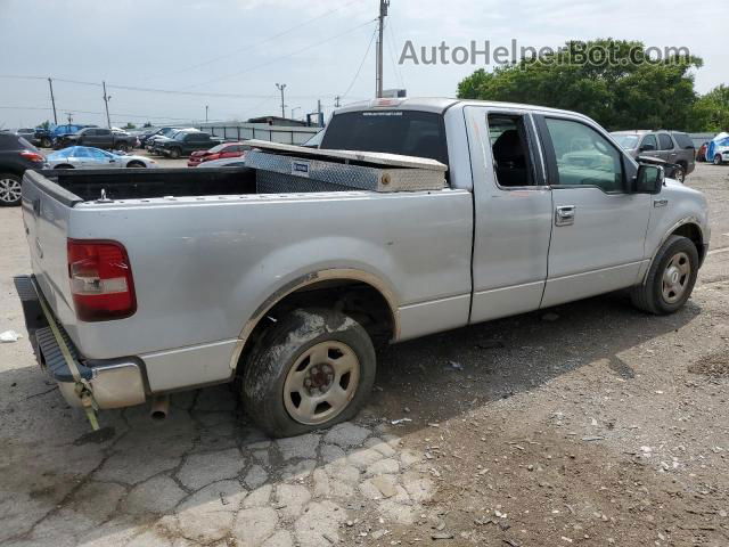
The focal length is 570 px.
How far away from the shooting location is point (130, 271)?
8.14ft

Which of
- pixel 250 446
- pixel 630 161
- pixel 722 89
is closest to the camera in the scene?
pixel 250 446

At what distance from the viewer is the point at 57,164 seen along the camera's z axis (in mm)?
19047

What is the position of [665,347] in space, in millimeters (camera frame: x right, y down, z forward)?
(2502, 610, 4758)

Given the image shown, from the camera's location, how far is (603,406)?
3.77 meters

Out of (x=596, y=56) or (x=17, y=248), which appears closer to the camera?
(x=17, y=248)

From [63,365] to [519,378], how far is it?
9.71ft

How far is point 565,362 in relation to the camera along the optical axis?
14.5 feet

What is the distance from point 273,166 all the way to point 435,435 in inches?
88.9

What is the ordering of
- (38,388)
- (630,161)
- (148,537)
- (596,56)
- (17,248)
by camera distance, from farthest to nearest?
(596,56)
(17,248)
(630,161)
(38,388)
(148,537)

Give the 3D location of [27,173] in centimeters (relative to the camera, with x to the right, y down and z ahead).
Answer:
(-212, -63, 361)

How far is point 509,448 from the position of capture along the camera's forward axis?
329 centimetres

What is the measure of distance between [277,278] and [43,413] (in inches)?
74.1

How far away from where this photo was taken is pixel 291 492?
284cm

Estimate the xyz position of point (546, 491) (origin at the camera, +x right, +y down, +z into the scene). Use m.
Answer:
(0.92, 1.11, 2.91)

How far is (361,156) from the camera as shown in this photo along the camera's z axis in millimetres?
3438

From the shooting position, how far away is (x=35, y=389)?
3.83 m

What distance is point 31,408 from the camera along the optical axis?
359 cm

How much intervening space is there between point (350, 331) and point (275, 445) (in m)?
0.76

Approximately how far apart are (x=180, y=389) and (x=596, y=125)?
3.76m

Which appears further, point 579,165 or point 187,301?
point 579,165

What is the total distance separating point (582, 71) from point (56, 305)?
1682 inches

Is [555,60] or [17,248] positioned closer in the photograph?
[17,248]
